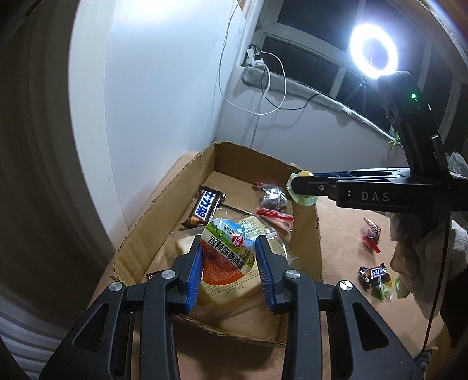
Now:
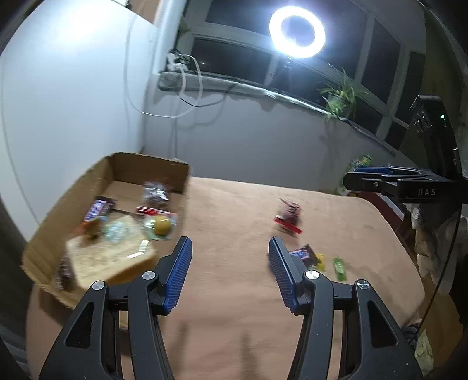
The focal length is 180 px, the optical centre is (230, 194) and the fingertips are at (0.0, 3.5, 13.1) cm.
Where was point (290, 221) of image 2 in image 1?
[374, 241]
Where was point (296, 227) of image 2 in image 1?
[377, 246]
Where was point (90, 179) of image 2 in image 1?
[198, 165]
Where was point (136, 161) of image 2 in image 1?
[246, 155]
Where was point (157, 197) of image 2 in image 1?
[281, 200]
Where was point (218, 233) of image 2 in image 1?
[323, 243]
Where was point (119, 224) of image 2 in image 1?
[248, 226]
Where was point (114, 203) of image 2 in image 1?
[224, 198]
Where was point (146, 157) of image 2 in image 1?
[258, 154]
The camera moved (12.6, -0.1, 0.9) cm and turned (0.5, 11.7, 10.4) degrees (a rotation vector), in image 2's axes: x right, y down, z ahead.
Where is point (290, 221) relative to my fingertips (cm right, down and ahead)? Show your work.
Same point in image 1: (374, 241)
Lens distortion: too large to triangulate
Depth by eye ≈ 29.7 cm
Right of the camera ≈ 10.4 cm
Down from the camera ≈ 4.7 cm
From the fingertips = (right, down, depth) - fingertips = (10.4, 4.7, 29.7) - (0.0, 3.5, 13.1) = (10.4, 1.2, 16.6) cm
If I closed now, would that point be between the fingertips? no
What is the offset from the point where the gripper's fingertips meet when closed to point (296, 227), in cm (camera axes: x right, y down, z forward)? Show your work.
Same point in image 1: (377, 246)
Lens distortion: too large to triangulate
Depth by eye ≈ 29.6 cm
Right of the camera ≈ 11.4 cm
Down from the camera ≈ 5.7 cm
From the fingertips = (right, down, depth) - fingertips = (11.4, 5.7, 29.6) - (0.0, 3.5, 13.1) = (11.4, 2.2, 16.5) cm
If I closed now, would that point be between the fingertips? no
